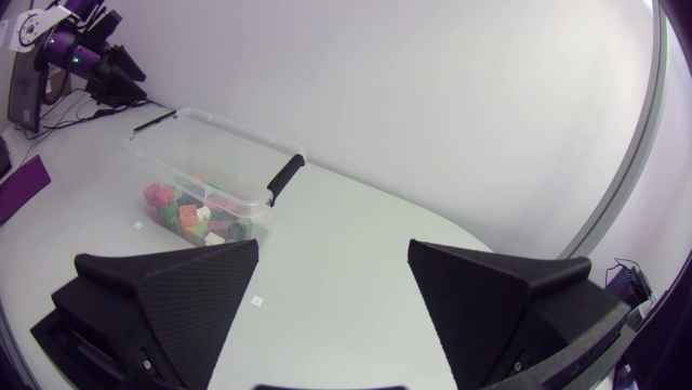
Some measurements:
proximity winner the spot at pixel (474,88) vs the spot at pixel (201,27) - the spot at pixel (474,88)
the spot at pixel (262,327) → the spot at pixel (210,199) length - 20 cm
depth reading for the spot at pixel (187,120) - 43 cm
